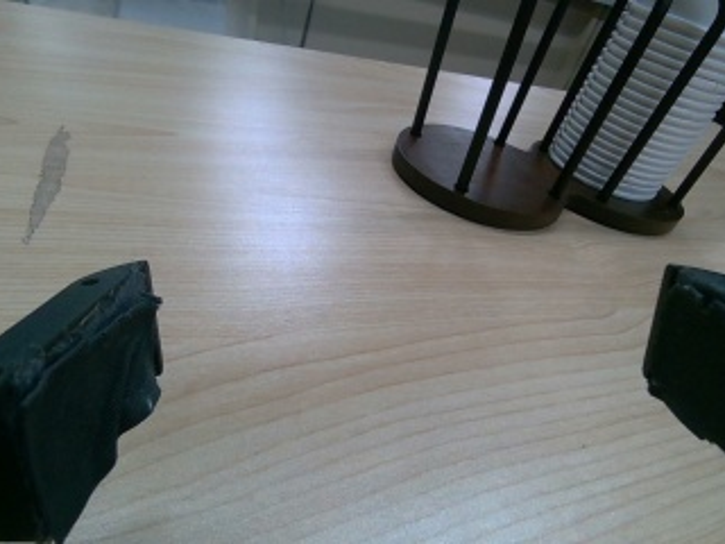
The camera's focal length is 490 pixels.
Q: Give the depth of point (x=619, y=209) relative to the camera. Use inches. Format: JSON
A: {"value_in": 11.8}
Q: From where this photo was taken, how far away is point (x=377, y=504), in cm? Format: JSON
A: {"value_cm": 12.9}
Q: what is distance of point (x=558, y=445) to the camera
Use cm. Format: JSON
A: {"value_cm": 16.0}
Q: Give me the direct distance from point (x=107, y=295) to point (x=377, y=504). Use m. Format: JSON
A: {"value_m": 0.091}
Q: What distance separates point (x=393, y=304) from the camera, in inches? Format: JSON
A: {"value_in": 7.6}
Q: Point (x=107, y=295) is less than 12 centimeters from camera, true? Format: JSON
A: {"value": true}
